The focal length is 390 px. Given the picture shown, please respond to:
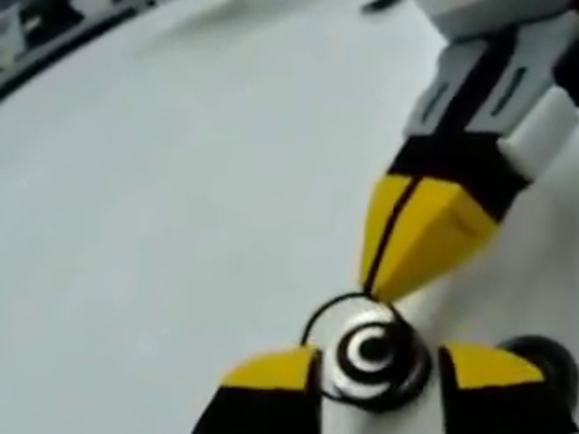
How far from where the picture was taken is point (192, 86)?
1.515 feet

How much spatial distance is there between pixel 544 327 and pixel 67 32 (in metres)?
2.36

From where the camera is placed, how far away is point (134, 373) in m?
0.19

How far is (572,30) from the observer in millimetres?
103

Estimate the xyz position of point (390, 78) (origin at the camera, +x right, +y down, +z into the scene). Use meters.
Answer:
(0.095, -0.133, 0.356)

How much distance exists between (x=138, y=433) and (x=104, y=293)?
0.10 metres

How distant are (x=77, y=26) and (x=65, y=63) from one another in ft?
4.45

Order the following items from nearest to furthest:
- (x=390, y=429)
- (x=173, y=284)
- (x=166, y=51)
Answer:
(x=390, y=429)
(x=173, y=284)
(x=166, y=51)

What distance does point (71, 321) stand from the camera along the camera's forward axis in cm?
22.4

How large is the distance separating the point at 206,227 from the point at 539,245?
0.667 feet

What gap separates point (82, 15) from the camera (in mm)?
1922

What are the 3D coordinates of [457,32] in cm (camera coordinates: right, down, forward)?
(7.7, -8.7, 15.9)

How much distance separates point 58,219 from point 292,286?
0.24 m

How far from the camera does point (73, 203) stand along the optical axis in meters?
0.33

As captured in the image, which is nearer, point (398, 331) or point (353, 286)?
point (398, 331)

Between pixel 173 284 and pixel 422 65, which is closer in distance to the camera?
pixel 173 284

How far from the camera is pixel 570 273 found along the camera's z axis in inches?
6.43

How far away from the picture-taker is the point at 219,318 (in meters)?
0.20

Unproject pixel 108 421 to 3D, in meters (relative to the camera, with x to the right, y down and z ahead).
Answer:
(-0.098, 0.106, 0.169)

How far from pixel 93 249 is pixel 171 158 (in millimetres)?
111

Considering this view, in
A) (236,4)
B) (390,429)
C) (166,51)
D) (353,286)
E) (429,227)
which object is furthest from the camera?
(236,4)

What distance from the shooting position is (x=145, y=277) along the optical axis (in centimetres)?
23.9

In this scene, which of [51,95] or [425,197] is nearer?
[425,197]
